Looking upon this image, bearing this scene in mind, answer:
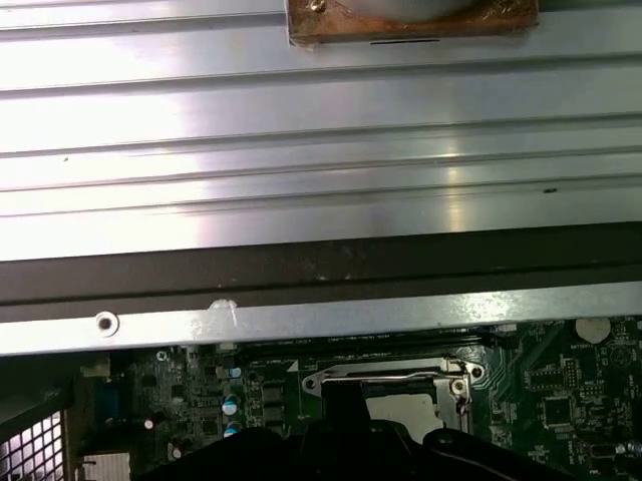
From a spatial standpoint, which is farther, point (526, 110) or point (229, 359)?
point (526, 110)

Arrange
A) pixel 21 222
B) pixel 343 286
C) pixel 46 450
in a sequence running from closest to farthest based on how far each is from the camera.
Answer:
pixel 343 286 < pixel 46 450 < pixel 21 222

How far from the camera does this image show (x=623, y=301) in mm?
77

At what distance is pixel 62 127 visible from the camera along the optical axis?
248mm

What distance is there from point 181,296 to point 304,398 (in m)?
0.166

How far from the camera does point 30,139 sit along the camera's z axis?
248 millimetres

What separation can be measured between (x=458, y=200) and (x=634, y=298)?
0.183m

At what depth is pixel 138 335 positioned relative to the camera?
0.076 m

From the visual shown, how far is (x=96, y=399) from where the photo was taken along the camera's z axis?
21.0 centimetres

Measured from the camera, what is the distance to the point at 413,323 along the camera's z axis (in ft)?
0.251

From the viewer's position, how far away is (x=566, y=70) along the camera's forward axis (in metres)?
0.253

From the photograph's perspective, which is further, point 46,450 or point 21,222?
point 21,222

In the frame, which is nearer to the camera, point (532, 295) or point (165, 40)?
point (532, 295)

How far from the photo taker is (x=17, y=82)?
0.249 metres

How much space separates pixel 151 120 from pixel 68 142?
54mm

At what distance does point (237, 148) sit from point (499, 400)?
216 millimetres

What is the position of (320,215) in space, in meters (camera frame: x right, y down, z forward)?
(0.001, -0.018, 0.253)

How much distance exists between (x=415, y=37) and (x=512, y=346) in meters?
0.198

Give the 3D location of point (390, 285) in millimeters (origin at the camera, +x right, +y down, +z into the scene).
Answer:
(14, 8, 76)

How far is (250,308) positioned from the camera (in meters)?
0.076

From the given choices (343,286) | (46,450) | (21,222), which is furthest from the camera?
(21,222)

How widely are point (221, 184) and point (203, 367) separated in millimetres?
111

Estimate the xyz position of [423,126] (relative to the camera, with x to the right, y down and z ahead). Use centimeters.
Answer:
(6.7, -7.5, 25.2)
